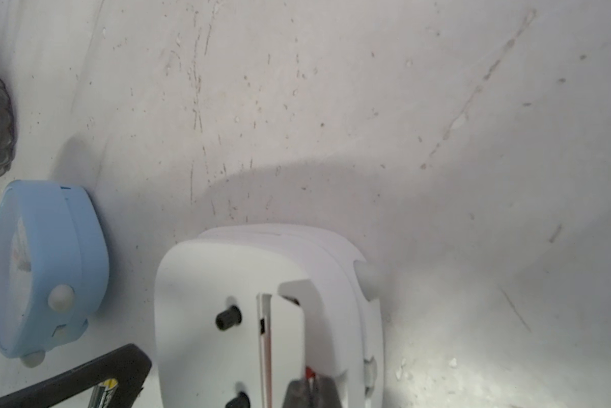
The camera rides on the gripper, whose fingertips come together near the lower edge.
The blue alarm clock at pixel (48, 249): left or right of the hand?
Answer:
left
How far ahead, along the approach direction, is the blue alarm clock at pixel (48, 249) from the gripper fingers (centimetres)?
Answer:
9.7
